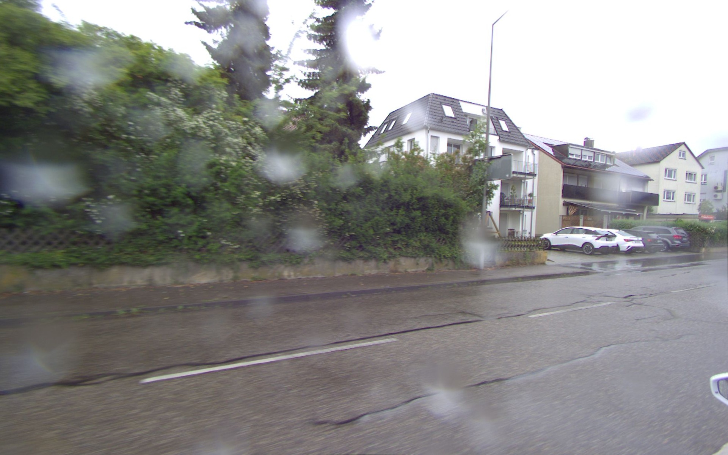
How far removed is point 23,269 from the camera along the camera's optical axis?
7.11 meters

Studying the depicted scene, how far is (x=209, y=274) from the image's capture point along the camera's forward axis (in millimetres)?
8825

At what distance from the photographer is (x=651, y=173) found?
47.7m

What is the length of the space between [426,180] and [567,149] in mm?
32416

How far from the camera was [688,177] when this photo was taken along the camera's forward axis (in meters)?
50.2

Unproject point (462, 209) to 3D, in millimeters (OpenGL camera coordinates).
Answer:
(3278, 685, -12850)

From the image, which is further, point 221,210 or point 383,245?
point 383,245

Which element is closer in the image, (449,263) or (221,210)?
(221,210)

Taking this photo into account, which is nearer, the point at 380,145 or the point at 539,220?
the point at 380,145

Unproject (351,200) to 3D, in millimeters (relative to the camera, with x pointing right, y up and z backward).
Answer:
(-431, 806, -10623)

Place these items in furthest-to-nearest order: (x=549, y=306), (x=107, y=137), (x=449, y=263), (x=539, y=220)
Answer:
1. (x=539, y=220)
2. (x=449, y=263)
3. (x=107, y=137)
4. (x=549, y=306)

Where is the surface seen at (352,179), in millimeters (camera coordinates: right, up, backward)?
(-399, 1390, -10747)

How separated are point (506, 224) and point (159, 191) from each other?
33.2 metres

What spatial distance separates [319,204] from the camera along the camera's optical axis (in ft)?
33.2

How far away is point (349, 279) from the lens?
34.8 ft

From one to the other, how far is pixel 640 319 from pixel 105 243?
10244 mm

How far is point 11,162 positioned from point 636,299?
13.1 metres

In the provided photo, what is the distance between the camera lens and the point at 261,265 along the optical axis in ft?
31.1

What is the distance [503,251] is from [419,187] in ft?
15.8

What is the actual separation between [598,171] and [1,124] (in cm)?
4454

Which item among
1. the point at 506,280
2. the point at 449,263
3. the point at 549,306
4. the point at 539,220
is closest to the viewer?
the point at 549,306

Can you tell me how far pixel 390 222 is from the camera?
11429 millimetres

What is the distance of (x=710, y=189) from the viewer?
54.6 m
